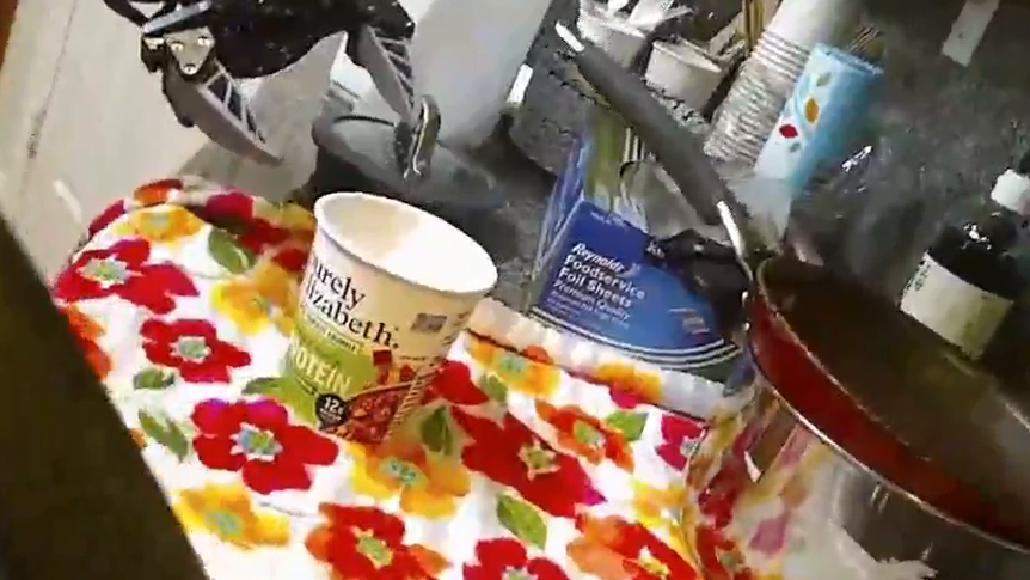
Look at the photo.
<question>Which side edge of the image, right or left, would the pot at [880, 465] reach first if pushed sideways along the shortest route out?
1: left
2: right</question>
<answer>2</answer>
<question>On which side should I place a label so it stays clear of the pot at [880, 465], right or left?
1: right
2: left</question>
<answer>2</answer>
